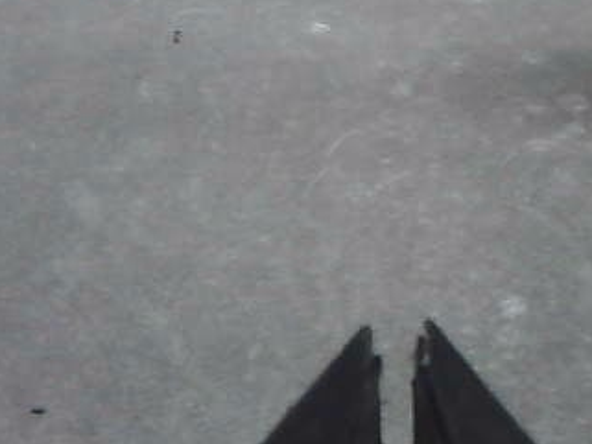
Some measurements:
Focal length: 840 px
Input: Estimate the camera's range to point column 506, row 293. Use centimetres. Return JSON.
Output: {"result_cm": 29.4}
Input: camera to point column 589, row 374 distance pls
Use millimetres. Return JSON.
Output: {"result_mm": 263}
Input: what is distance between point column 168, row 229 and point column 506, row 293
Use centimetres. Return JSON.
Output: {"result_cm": 13.0}
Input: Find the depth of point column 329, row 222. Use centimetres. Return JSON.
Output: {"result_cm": 33.1}
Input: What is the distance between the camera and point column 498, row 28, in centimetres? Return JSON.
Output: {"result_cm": 46.9}
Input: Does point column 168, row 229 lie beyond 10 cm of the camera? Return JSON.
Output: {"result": true}
